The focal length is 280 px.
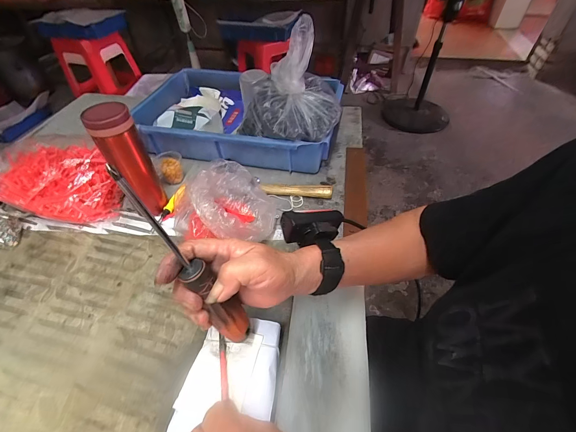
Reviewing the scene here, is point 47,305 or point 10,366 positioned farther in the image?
point 47,305

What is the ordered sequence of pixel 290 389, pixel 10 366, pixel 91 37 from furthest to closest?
pixel 91 37 > pixel 10 366 > pixel 290 389

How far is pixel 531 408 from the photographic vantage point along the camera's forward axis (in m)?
0.166

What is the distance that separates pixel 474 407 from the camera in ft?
0.653

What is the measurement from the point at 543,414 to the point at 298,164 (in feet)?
1.511

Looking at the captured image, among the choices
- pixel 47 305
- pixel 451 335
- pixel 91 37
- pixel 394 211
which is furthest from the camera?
pixel 91 37

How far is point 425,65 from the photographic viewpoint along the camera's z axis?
2.305m

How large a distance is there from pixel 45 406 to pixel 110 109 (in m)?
0.365

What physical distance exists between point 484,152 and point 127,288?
192.7 cm

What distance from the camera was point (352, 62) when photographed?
245.2 cm

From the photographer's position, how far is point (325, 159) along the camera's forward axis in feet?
1.894

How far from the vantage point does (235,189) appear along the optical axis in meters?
0.475

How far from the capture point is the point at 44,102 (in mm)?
2131

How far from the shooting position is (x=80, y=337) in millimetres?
364

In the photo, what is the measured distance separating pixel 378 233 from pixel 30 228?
1.888 feet

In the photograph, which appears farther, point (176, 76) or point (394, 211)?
point (394, 211)

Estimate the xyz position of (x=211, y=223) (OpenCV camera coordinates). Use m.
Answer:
(-0.106, 0.011, 0.394)

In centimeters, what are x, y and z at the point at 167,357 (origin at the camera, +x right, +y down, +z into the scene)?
(-14.7, 17.2, 34.6)

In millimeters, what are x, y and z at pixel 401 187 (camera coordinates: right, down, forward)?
(587, -149, 1466)

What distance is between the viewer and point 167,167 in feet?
1.773

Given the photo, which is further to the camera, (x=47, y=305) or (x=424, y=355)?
(x=47, y=305)

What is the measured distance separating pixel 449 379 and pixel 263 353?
0.173m

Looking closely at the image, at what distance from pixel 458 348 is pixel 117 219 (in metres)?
0.530
